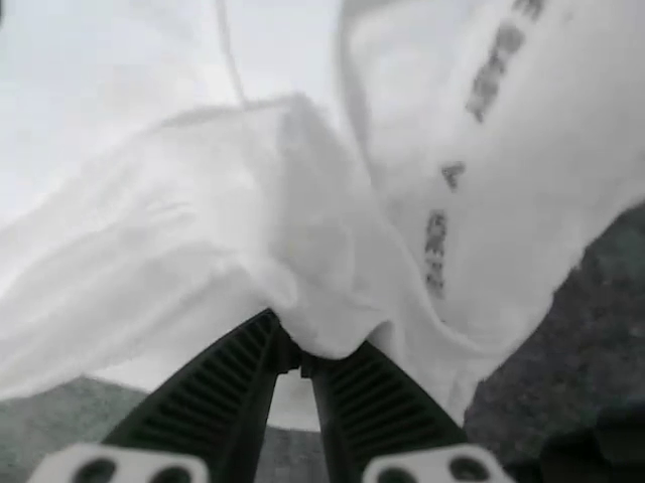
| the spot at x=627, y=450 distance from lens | 12 cm |
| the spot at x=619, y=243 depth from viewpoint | 9 cm |
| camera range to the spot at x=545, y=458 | 13 cm |
